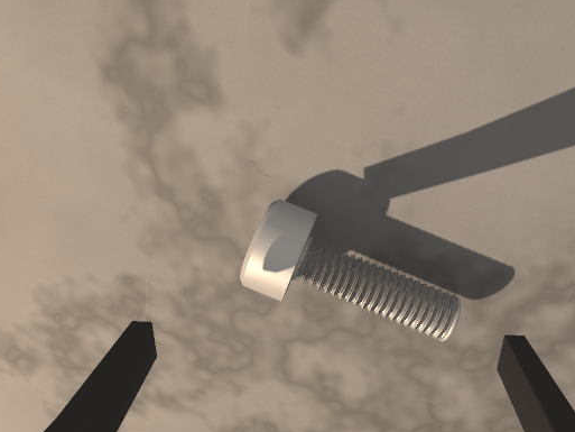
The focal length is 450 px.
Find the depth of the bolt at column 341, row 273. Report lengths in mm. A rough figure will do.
about 142 mm
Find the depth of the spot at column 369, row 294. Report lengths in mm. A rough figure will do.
about 139 mm
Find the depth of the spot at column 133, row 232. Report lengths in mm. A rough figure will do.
about 182 mm
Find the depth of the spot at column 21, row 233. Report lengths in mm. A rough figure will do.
about 198 mm
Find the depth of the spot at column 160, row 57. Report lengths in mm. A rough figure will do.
about 147 mm
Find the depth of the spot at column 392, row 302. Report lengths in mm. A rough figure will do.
about 138 mm
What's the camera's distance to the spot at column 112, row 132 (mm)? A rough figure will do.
about 164 mm
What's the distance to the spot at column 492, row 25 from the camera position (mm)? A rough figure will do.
about 117 mm
